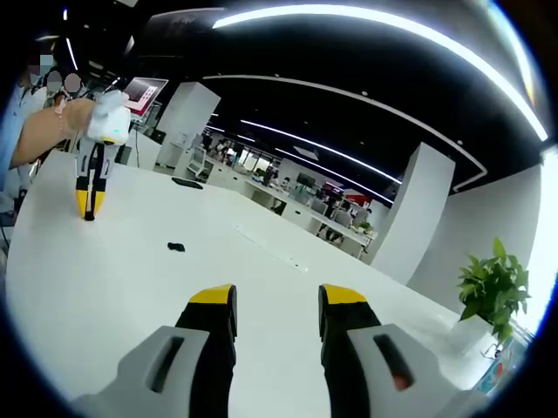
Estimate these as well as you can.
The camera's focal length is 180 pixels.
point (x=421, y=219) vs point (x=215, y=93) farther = point (x=215, y=93)
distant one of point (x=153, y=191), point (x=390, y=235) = point (x=390, y=235)
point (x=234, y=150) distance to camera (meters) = 4.15
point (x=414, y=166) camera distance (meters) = 2.01
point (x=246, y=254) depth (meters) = 0.40
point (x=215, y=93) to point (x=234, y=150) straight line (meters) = 1.79
